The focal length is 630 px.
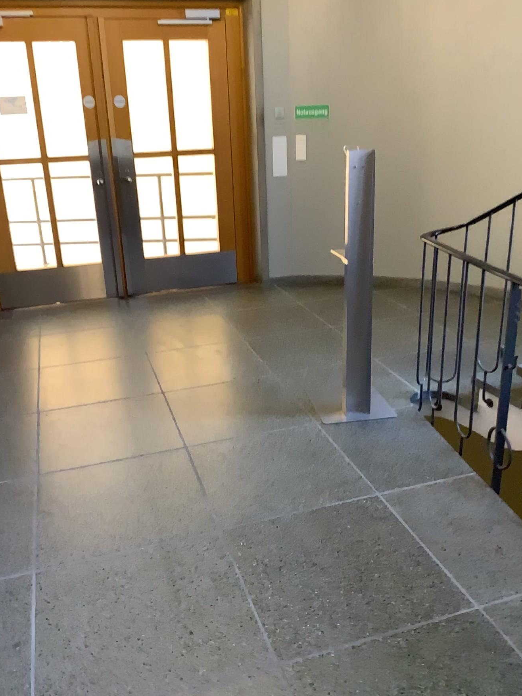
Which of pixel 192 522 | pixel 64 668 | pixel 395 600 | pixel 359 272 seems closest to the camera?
pixel 64 668

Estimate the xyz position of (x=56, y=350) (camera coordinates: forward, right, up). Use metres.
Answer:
(4.41, -1.43, -0.01)

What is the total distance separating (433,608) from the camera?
81.6 inches

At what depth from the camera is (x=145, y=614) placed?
208 centimetres

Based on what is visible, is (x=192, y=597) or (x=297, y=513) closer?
(x=192, y=597)

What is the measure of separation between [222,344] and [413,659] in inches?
108

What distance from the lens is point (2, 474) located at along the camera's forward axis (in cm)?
291

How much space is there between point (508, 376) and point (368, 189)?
44.8 inches

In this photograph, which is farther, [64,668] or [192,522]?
[192,522]

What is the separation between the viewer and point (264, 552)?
2.35 meters

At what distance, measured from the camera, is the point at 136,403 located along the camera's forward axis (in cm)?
356

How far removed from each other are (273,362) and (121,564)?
1959 mm

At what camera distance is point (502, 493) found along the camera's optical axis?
261 centimetres

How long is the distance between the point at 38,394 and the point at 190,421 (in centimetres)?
101

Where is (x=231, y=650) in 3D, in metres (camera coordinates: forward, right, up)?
(1.95, -0.09, -0.92)

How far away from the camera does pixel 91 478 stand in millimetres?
2850

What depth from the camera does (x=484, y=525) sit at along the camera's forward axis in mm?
2455

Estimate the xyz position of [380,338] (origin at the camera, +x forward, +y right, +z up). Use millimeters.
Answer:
(4317, 813, 67)

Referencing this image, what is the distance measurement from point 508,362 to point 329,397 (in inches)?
47.8

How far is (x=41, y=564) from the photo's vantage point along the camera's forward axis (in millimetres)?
2314

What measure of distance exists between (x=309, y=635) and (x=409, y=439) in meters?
1.34

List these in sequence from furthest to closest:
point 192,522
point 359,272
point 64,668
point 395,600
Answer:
point 359,272
point 192,522
point 395,600
point 64,668
